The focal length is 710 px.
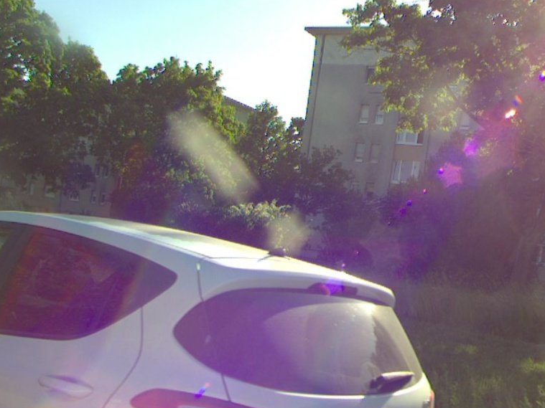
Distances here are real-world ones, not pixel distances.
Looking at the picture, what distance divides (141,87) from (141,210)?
31.3ft

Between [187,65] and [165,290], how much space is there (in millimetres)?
56012

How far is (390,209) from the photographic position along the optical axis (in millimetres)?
32650

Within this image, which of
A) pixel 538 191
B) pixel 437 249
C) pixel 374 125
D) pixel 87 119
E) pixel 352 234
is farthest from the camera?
pixel 87 119

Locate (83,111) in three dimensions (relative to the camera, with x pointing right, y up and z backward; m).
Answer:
(-13.28, 6.33, -53.66)

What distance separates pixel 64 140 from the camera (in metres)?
52.9

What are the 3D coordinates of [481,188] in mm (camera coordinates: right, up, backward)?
(9597, 689, -31657)

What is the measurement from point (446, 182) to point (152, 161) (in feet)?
87.2

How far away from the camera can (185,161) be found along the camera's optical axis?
178 feet

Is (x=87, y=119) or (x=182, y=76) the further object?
(x=87, y=119)

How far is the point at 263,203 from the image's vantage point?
205ft

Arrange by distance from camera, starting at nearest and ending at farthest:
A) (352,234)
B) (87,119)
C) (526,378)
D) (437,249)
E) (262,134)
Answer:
1. (526,378)
2. (437,249)
3. (352,234)
4. (87,119)
5. (262,134)

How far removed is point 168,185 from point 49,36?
1281 cm

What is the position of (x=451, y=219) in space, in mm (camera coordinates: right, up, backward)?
(8139, -668, -31489)

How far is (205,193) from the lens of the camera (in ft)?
195

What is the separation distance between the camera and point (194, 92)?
5567 centimetres

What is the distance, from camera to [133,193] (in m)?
64.7

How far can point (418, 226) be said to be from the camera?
30.7 m

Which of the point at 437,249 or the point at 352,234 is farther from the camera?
the point at 352,234

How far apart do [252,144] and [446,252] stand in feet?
135

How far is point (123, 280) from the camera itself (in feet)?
8.02

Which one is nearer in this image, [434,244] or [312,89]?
[434,244]

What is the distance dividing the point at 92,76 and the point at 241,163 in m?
16.6
